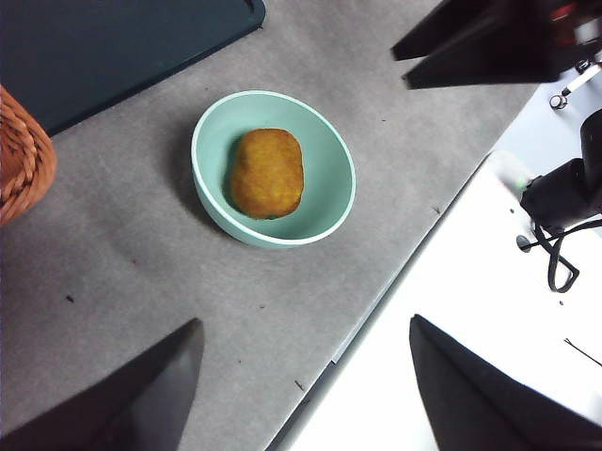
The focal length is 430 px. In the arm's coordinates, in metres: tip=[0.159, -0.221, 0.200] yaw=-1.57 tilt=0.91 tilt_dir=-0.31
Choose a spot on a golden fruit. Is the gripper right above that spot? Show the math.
Golden fruit: pixel (268, 173)
Going straight down, the gripper lands at: (206, 400)
Offset right in the picture ≈ 0.019 m
Offset up in the picture ≈ 0.146 m
Picture right, in the arm's axes = (cos(yaw), sin(yaw)) = (cos(-1.57), sin(-1.57)) = (0.001, -1.000)
Picture up, in the arm's axes = (-sin(yaw), cos(yaw)) = (1.000, 0.001)
Move = offset right · picture right + offset up · picture up = 0.019 · (0.001, -1.000) + 0.146 · (1.000, 0.001) = (0.146, -0.019) m
New position = tip + move = (0.159, -0.221) + (0.146, -0.019) = (0.305, -0.240) m
Length of the move = √(0.146² + (-0.019)²) = 0.147 m
Lined up (within 0.02 m)? 0.147 ≥ 0.02, so no
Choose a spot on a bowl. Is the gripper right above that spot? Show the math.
Bowl: pixel (209, 140)
Going straight down, the gripper lands at: (206, 400)
Offset right in the picture ≈ -0.024 m
Offset up in the picture ≈ 0.167 m
Picture right, in the arm's axes = (cos(yaw), sin(yaw)) = (cos(-1.57), sin(-1.57)) = (0.001, -1.000)
Picture up, in the arm's axes = (-sin(yaw), cos(yaw)) = (1.000, 0.001)
Move = offset right · picture right + offset up · picture up = -0.024 · (0.001, -1.000) + 0.167 · (1.000, 0.001) = (0.167, 0.024) m
New position = tip + move = (0.159, -0.221) + (0.167, 0.024) = (0.326, -0.197) m
Length of the move = √(0.167² + 0.024²) = 0.169 m
Lined up (within 0.02 m)? 0.169 ≥ 0.02, so no
